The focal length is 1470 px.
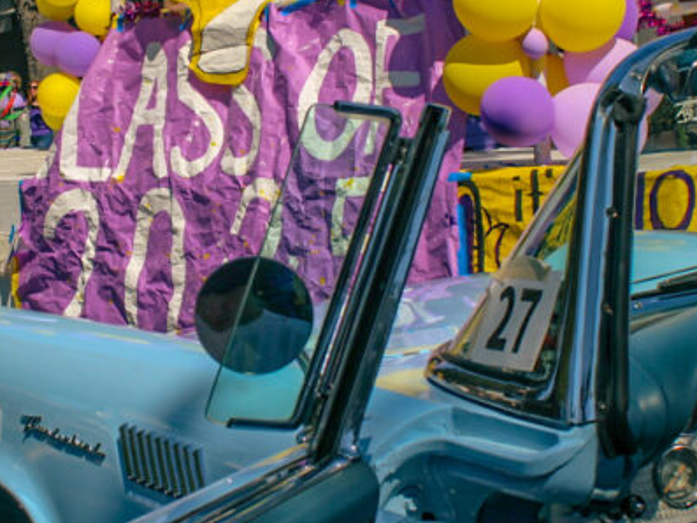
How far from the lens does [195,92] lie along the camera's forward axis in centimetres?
694

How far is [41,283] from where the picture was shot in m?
6.80

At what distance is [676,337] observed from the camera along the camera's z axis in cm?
267

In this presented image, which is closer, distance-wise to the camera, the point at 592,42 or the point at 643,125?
the point at 643,125

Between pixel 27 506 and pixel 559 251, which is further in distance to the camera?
pixel 27 506

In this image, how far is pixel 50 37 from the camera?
9.39m

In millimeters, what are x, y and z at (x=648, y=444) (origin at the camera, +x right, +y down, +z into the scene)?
(471, 287, 2421)

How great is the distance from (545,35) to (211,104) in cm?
164

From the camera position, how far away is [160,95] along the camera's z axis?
7.10m

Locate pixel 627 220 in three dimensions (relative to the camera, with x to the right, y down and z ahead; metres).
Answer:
(0.43, -0.07, 2.35)

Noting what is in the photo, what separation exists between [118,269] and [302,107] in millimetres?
1117

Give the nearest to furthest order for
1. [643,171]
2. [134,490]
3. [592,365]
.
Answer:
1. [592,365]
2. [134,490]
3. [643,171]

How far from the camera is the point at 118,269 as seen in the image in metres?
6.66

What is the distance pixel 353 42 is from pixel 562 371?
14.2 ft

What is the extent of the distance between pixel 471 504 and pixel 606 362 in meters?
0.30

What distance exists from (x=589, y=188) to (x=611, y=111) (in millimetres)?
128

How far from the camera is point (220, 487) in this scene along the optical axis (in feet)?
6.88

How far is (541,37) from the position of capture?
610cm

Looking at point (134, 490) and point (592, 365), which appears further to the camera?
point (134, 490)

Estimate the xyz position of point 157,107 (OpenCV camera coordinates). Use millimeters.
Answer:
(-927, -744, 7079)

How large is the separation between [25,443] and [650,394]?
1.42 m

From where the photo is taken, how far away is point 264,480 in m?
2.12

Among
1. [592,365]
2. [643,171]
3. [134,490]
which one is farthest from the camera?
[643,171]
